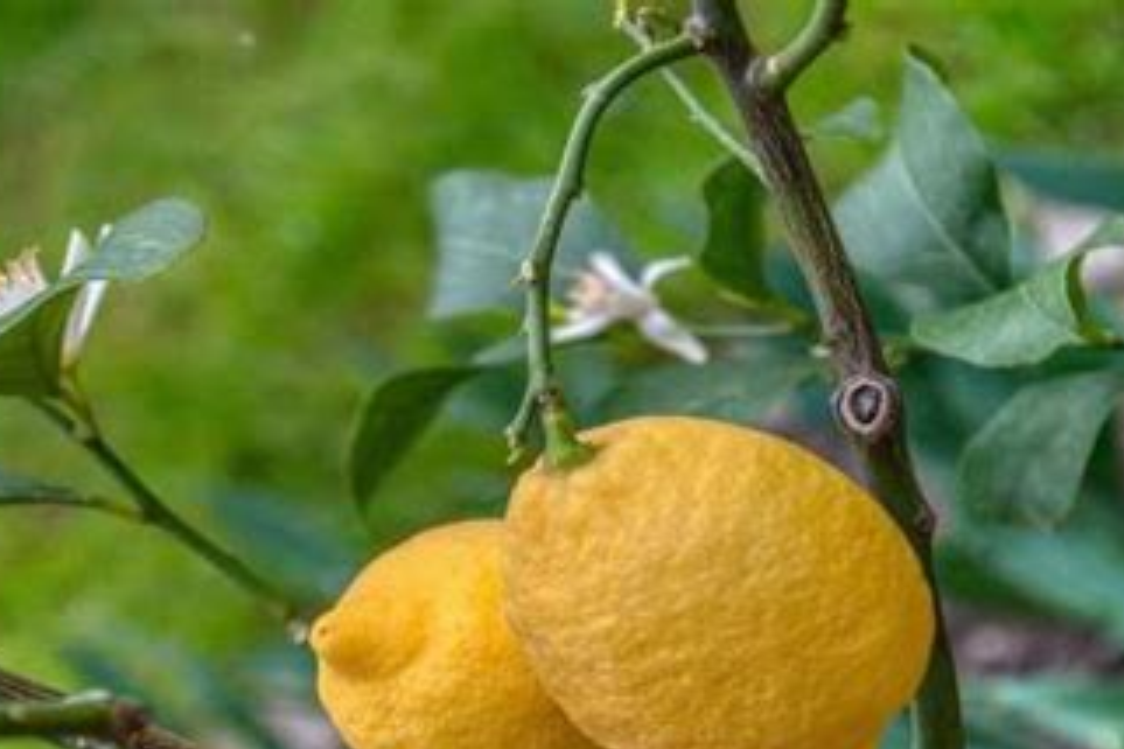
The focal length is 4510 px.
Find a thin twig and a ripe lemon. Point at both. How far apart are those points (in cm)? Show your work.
Thin twig: pixel (547, 253), depth ≈ 85.2 cm
Ripe lemon: pixel (716, 607), depth ≈ 82.1 cm
Offset in the image plane ≈ 7.2 cm
Depth offset = 85.2 − 82.1 = 3.1 cm
Total distance = √(offset in the image plane² + depth offset²) = √(7.2² + 3.1²) = 7.8 cm
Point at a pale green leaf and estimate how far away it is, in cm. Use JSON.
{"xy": [47, 313], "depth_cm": 91.6}
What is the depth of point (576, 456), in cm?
84.5
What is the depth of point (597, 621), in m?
0.82
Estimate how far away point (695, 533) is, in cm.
82.3
